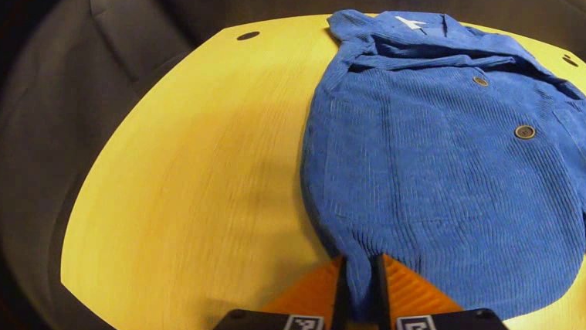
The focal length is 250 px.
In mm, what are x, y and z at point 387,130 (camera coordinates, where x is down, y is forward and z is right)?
(-38, 216, 87)

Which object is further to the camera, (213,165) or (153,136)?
(153,136)

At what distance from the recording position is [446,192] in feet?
0.53

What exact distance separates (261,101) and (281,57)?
140 mm

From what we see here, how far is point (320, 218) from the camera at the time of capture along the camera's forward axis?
0.561 ft

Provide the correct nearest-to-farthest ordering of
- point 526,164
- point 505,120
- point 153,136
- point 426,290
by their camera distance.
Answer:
1. point 426,290
2. point 526,164
3. point 505,120
4. point 153,136

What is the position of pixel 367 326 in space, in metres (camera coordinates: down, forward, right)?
(0.119, 0.122, 0.040)

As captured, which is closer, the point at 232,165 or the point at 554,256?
the point at 554,256

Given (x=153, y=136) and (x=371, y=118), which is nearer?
(x=371, y=118)

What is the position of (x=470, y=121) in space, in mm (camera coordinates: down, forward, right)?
(-55, 206, 183)

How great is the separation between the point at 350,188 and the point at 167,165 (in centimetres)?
21.6

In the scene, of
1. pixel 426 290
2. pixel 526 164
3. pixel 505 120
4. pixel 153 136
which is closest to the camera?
pixel 426 290

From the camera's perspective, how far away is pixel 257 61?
39.4cm

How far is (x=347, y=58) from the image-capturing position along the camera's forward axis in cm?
29.4

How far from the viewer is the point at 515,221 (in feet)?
0.41

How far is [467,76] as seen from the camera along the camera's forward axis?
0.807 ft

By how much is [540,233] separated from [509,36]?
1.529ft

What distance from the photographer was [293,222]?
0.19m

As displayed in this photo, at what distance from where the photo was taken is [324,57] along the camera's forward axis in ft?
1.17

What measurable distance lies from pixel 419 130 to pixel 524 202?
12.5 cm

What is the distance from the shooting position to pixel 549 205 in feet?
0.39

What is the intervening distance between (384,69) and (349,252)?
264 mm

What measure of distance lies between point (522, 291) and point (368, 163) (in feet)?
0.56
